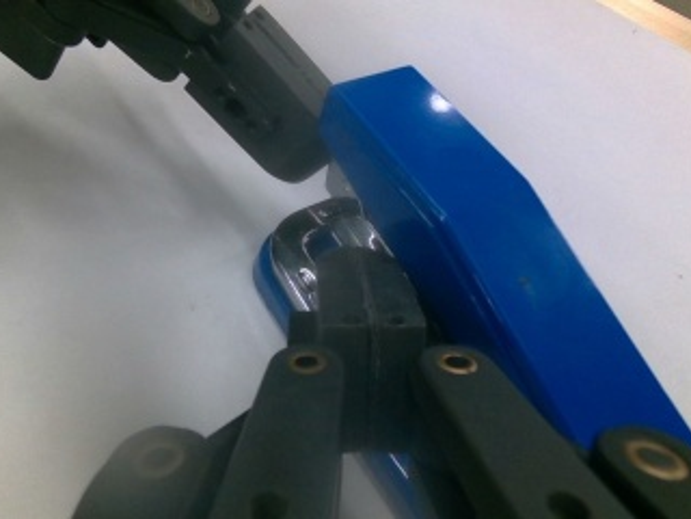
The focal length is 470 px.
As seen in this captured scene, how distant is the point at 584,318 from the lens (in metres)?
0.083

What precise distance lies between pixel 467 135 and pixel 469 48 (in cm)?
16.4

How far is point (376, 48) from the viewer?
22.5cm

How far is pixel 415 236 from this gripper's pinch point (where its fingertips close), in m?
0.028

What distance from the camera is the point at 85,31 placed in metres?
0.091

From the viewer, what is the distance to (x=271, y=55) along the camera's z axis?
108 millimetres

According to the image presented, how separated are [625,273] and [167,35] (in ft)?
0.498

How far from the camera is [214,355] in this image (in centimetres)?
12.1

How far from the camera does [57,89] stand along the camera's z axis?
0.577 feet

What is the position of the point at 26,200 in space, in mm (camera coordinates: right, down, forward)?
(-101, -19, 141)

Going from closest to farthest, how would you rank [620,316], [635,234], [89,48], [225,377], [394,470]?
1. [394,470]
2. [225,377]
3. [620,316]
4. [635,234]
5. [89,48]

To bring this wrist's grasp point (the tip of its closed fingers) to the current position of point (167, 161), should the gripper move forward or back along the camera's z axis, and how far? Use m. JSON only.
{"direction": "forward", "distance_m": 0.048}

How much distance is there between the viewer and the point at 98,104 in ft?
0.568

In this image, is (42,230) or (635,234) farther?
(635,234)

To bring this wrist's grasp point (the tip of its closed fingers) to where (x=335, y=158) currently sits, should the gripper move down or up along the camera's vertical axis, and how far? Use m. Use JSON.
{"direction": "up", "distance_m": 0.029}

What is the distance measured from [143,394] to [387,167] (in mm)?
80

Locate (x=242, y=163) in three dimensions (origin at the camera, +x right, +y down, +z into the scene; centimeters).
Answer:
(-3.7, -3.4, 16.5)

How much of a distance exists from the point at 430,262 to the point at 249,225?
82 millimetres

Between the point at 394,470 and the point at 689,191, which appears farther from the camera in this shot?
the point at 689,191

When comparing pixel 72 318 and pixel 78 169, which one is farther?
pixel 78 169

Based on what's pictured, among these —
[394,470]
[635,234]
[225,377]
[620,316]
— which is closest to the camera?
[394,470]

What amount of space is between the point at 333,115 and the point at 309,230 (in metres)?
0.037

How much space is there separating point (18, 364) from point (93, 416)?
0.025 meters

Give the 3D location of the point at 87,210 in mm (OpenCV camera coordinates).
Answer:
(-82, -15, 143)

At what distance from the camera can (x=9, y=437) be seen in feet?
0.331

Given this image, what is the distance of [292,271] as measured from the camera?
12.0 centimetres

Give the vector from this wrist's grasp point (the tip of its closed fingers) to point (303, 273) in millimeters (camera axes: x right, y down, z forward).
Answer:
(-11, -3, 6)
